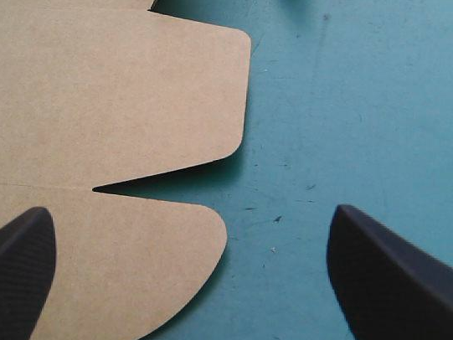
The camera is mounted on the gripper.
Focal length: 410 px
left or right of the gripper, the box at 67,87? Return JSON. -> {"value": "left"}
find the forward offset of the box at 67,87 from the fingertips along the approach axis
(in mm) A rough figure will do. Return JSON. -> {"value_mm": 239}
